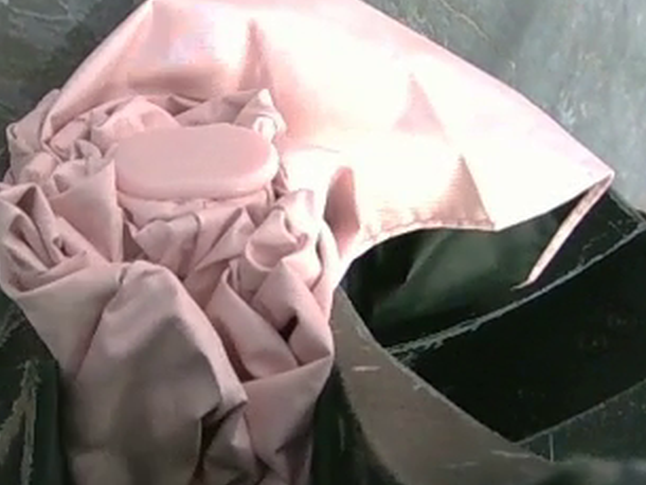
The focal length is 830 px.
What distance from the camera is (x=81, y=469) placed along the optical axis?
103mm

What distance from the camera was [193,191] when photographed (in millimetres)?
110

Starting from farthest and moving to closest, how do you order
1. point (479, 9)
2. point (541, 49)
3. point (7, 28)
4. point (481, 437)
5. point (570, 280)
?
point (541, 49) > point (479, 9) > point (570, 280) > point (7, 28) > point (481, 437)

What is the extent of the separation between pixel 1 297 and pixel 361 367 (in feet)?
0.231

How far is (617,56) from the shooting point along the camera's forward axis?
37.5cm

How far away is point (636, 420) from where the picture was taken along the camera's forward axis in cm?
16.1

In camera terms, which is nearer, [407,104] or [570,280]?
[407,104]

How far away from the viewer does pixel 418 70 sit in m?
0.137

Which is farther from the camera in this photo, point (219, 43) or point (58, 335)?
point (219, 43)

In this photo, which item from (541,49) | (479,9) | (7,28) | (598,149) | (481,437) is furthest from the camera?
(598,149)

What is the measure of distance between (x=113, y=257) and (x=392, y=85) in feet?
0.180

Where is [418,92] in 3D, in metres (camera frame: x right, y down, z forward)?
(0.015, -0.024, 0.136)

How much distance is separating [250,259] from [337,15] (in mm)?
53

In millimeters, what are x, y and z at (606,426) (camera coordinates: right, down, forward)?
(51, 33, 161)

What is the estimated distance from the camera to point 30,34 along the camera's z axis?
4.84 inches

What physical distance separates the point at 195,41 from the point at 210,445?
6.1cm

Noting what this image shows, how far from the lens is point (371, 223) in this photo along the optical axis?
128mm

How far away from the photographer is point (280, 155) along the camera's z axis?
11.8cm

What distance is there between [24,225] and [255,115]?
0.037 metres

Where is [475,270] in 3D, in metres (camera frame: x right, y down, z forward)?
(0.030, 0.005, 0.174)

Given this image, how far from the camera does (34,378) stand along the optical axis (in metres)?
0.095
